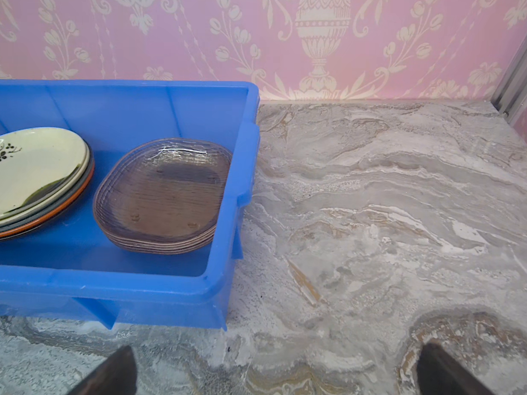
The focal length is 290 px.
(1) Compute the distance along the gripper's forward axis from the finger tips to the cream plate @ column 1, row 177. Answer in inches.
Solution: ~10.1in
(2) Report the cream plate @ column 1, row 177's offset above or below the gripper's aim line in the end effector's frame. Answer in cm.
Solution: down: 4.7cm
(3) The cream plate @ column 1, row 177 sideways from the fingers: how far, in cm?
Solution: left: 32.1cm
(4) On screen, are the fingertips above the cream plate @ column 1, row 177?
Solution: no
